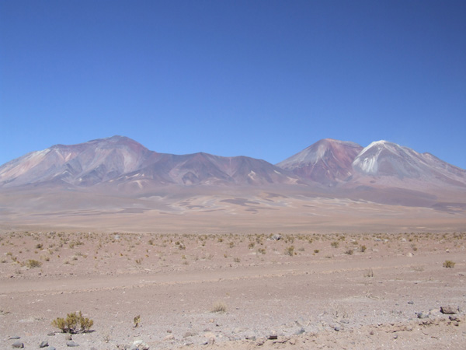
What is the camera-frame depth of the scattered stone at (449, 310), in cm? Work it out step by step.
Edges: (439, 310), (457, 310)
Real size across the line of sight ≈ 36.9 cm
Size in pixels = 457 - 439 = 18 px
Focal length ≈ 430 px
Distance = focal length * real size / size in pixels = 430 * 36.9 / 18 = 881.5 cm
